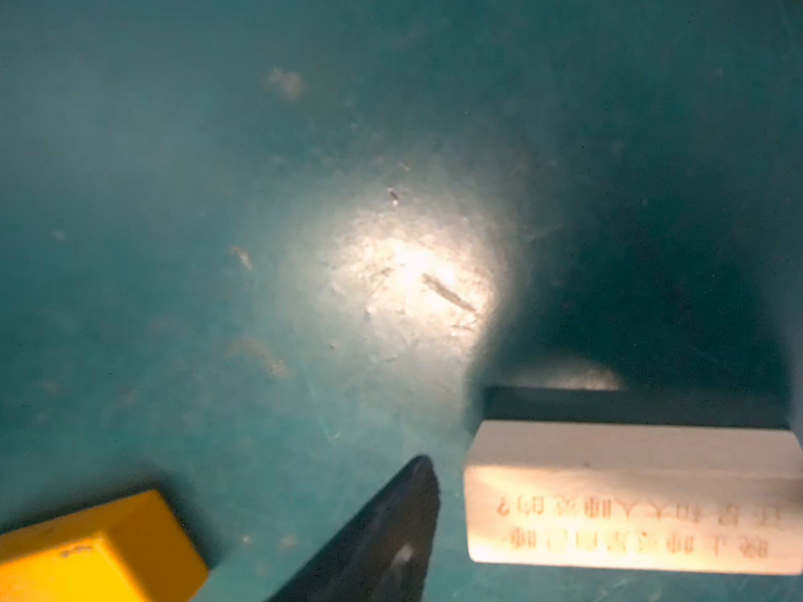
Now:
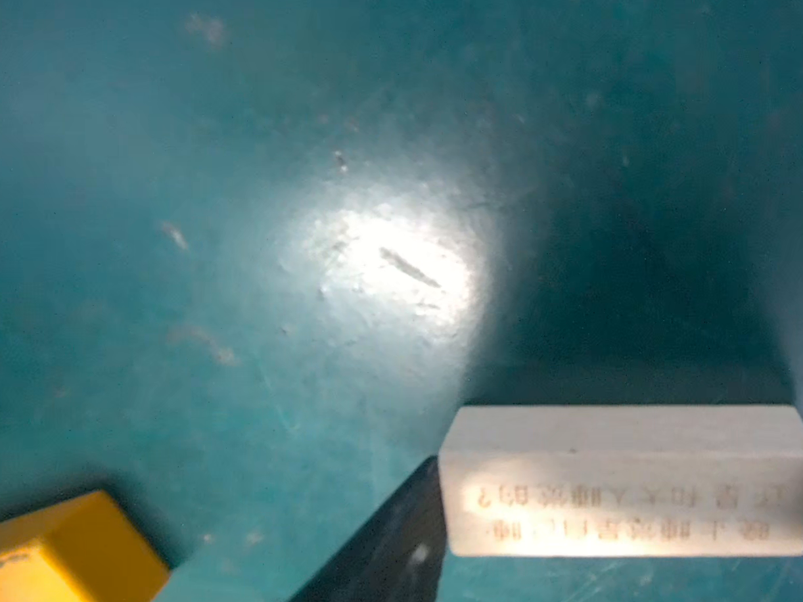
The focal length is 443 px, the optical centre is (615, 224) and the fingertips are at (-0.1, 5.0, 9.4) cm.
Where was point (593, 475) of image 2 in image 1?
[604, 488]
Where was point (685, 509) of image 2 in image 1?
[689, 524]
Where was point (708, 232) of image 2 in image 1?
[719, 268]
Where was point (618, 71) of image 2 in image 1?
[641, 124]
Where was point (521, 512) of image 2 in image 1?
[537, 521]
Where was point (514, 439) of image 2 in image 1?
[532, 453]
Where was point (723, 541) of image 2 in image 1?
[724, 557]
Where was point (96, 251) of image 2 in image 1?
[171, 270]
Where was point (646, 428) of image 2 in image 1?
[658, 447]
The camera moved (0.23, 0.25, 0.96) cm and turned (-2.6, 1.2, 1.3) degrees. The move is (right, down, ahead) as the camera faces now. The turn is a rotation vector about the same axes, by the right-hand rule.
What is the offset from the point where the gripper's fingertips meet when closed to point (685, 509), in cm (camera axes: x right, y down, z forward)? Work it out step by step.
Same point in image 1: (689, 524)
Lens distortion: small, but non-square pixels can throw off triangulation
Depth by eye ≈ 8.0 cm
Right of the camera ≈ 1.3 cm
Down from the camera ≈ 4.8 cm
Offset = (right, down, depth) − fingertips = (1.3, 4.8, 8.0) − (-0.1, 5.0, 9.4) = (1.4, -0.2, -1.4) cm
Between the fingers? yes
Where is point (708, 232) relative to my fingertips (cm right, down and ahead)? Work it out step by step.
Same point in image 1: (719, 268)
Lens distortion: small, but non-square pixels can throw off triangulation
Depth by eye ≈ 8.9 cm
Right of the camera = (x − centre x) × depth ÷ focal length = (708 − 615) × 8.9 ÷ 443 = 1.9 cm
Down from the camera = (y − centre y) × depth ÷ focal length = (232 − 224) × 8.9 ÷ 443 = 0.2 cm
Offset = (right, down, depth) − fingertips = (1.9, 0.2, 8.9) − (-0.1, 5.0, 9.4) = (2.0, -4.8, -0.5) cm
Between the fingers? no
